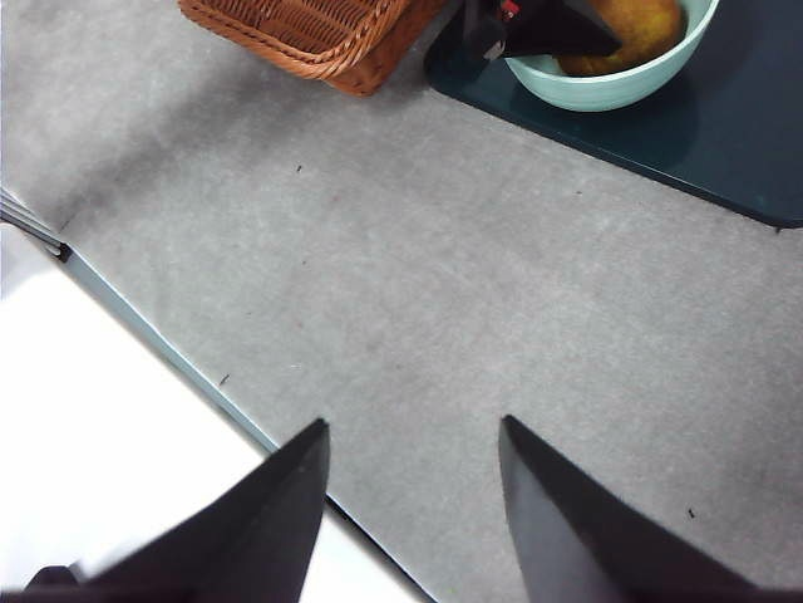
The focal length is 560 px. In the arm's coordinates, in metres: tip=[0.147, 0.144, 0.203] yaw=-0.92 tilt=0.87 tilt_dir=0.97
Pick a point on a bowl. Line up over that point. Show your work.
Bowl: pixel (604, 93)
Spot straight below the gripper: (541, 510)
Error right in the image ≈ 0.059 m
Error up in the image ≈ 0.201 m
Image right, in the arm's axes = (cos(yaw), sin(yaw)) = (cos(-0.92), sin(-0.92)) = (0.606, -0.796)
Image up, in the arm's axes = (-sin(yaw), cos(yaw)) = (0.796, 0.606)
Move = error right × image right + error up × image up = 0.059 × (0.606, -0.796) + 0.201 × (0.796, 0.606) = (0.196, 0.075) m
Target = tip + move = (0.147, 0.144) + (0.196, 0.075) = (0.343, 0.219) m
Length of the move = √(0.196² + 0.075²) = 0.210 m
Lined up to begin with (within 0.02 m)? 0.210 ≥ 0.02, so no
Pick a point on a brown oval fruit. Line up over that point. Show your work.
Brown oval fruit: pixel (648, 25)
Spot straight below the gripper: (541, 510)
Error right in the image ≈ 0.087 m
Error up in the image ≈ 0.242 m
Image right, in the arm's axes = (cos(yaw), sin(yaw)) = (cos(-0.92), sin(-0.92)) = (0.606, -0.796)
Image up, in the arm's axes = (-sin(yaw), cos(yaw)) = (0.796, 0.606)
Move = error right × image right + error up × image up = 0.087 × (0.606, -0.796) + 0.242 × (0.796, 0.606) = (0.245, 0.077) m
Target = tip + move = (0.147, 0.144) + (0.245, 0.077) = (0.392, 0.221) m
Length of the move = √(0.245² + 0.077²) = 0.257 m
Lined up to begin with (within 0.02 m)? 0.257 ≥ 0.02, so no
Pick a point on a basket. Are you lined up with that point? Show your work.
Basket: pixel (349, 44)
Spot straight below the gripper: (541, 510)
Error right in the image ≈ -0.079 m
Error up in the image ≈ 0.261 m
Image right, in the arm's axes = (cos(yaw), sin(yaw)) = (cos(-0.92), sin(-0.92)) = (0.606, -0.796)
Image up, in the arm's axes = (-sin(yaw), cos(yaw)) = (0.796, 0.606)
Move = error right × image right + error up × image up = -0.079 × (0.606, -0.796) + 0.261 × (0.796, 0.606) = (0.160, 0.221) m
Target = tip + move = (0.147, 0.144) + (0.160, 0.221) = (0.307, 0.365) m
Length of the move = √(0.160² + 0.221²) = 0.273 m
Lined up (within 0.02 m)? 0.273 ≥ 0.02, so no
